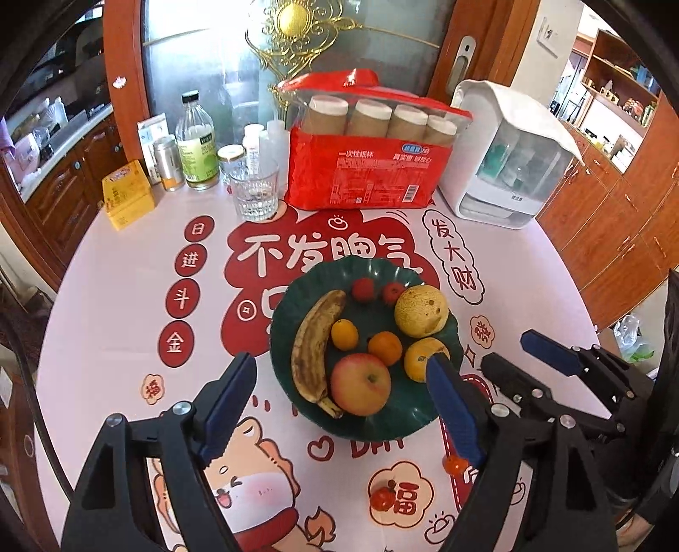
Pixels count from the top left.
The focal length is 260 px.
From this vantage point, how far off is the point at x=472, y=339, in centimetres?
34.5 cm
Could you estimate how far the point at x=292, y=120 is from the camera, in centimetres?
32.4 cm
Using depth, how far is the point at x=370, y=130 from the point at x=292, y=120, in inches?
4.5 in
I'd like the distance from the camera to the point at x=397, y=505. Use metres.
0.212 m
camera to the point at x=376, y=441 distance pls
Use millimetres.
235 mm
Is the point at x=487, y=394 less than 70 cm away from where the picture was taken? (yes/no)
yes
